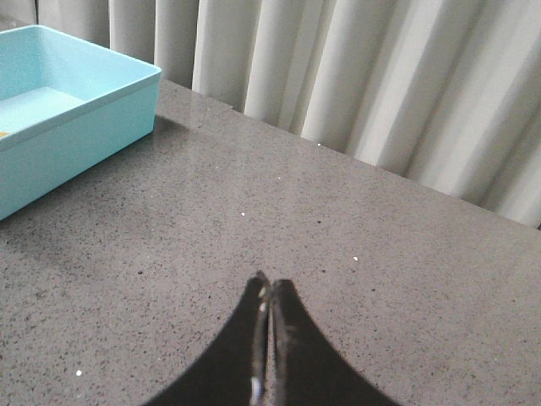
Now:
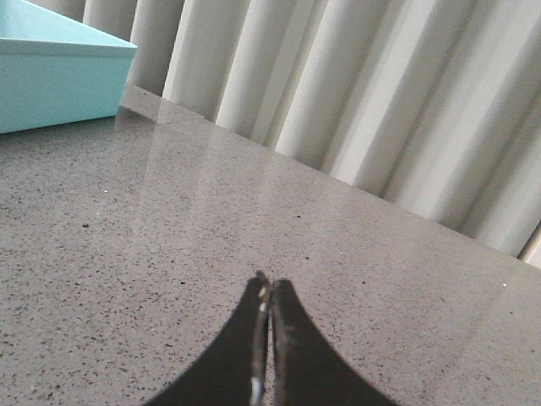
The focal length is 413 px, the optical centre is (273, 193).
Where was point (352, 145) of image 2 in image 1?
[373, 127]
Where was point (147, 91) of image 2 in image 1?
[178, 85]
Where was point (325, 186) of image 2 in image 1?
[348, 174]
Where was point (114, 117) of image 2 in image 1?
[152, 134]
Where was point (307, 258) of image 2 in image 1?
[323, 271]
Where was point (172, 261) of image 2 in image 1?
[209, 297]
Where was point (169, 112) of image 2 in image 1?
[199, 109]
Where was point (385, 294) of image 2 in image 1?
[391, 300]
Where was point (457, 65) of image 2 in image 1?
[476, 43]
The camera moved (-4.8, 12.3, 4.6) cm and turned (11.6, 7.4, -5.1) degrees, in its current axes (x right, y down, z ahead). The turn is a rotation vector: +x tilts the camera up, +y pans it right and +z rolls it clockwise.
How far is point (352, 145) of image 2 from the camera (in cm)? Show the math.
Match in image 1: (373, 127)
Lens distortion: small
Without the rotation = (373, 127) rotated by (-11.6, -7.4, 5.1) degrees = (319, 218)
Parallax in y = 218 - 145 = 73 px
Pixels from centre = 218 - 193 = 25 px
Depth = (focal length * move down - pixels from centre * move ahead) / parallax = (413 * 12.3 - 25 * 4.6) / 73 = (5079.9 - 115) / 73 = 4964.9 / 73 = 68.0 cm
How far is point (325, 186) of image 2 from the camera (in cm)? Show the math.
Match in image 1: (348, 174)
Lens distortion: small
Without the rotation = (348, 174) rotated by (-11.6, -7.4, 5.1) degrees = (292, 262)
Parallax in y = 262 - 186 = 76 px
Pixels from centre = 262 - 193 = 69 px
Depth = (focal length * move down - pixels from centre * move ahead) / parallax = (413 * 12.3 - 69 * 4.6) / 76 = (5079.9 - 317.4) / 76 = 4762.5 / 76 = 62.7 cm
